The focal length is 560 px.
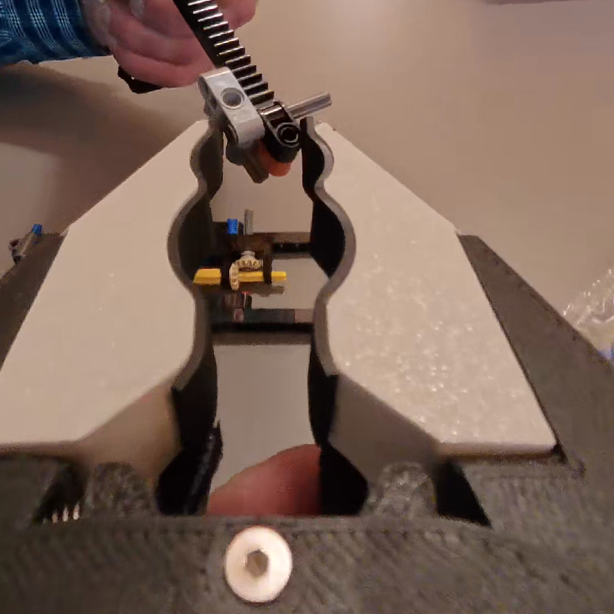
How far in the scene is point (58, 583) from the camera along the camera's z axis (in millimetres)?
53

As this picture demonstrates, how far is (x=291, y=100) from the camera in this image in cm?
36.5

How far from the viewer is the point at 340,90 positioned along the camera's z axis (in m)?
0.370

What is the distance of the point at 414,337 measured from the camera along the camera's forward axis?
8.1 cm

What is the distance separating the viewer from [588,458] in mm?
70

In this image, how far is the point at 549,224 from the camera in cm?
29.2

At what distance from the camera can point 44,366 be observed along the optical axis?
0.238ft

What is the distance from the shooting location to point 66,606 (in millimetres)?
52

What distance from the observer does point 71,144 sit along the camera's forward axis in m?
0.344
